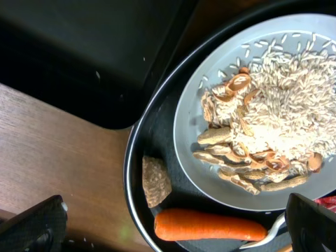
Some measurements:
gripper line to the shallow black tray located at 59,56, vertical (wrist cam) (inches) ... up: 1.6
claw tip to the orange carrot located at 209,225 distance (inches) ... 6.8
the shallow black tray located at 59,56 lateral side ... left
